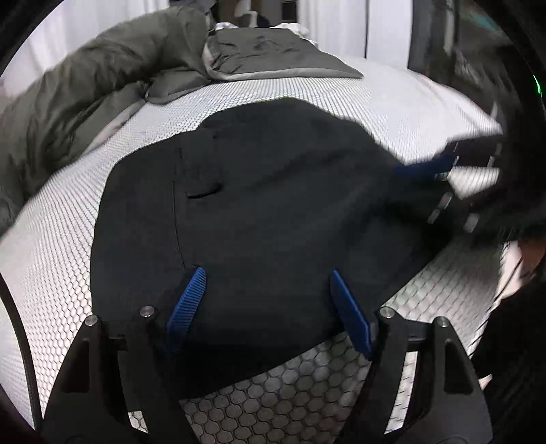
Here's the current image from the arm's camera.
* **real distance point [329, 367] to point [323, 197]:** 5.1 inches.
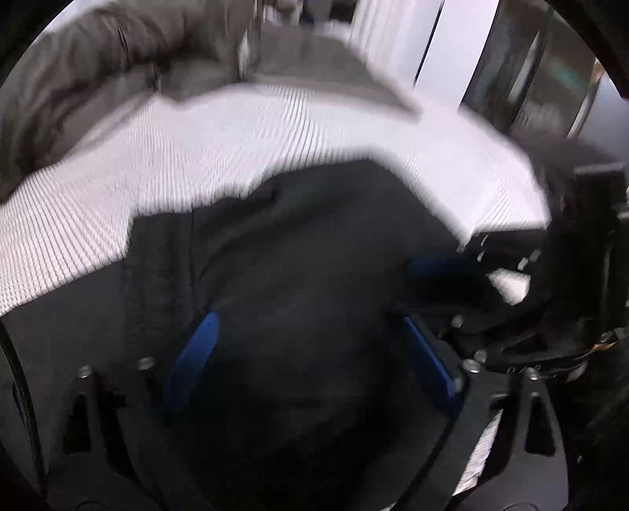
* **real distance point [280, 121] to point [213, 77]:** 10.1 inches.
